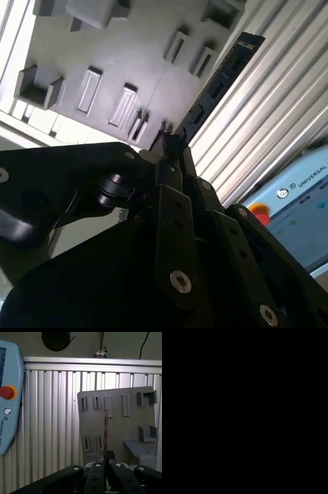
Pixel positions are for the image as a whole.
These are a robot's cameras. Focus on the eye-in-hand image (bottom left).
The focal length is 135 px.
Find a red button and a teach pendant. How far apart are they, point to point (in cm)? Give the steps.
Red button: pixel (7, 393), depth ≈ 31.8 cm
Teach pendant: pixel (0, 399), depth ≈ 33.6 cm
Offset in the image plane ≈ 3.2 cm
Depth offset = 33.6 − 31.8 = 1.8 cm
Total distance = √(offset in the image plane² + depth offset²) = √(3.2² + 1.8²) = 3.7 cm
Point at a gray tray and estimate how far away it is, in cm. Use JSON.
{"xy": [120, 423], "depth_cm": 36.7}
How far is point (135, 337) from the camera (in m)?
1.112
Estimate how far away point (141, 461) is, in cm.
23.6
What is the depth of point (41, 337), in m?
1.121
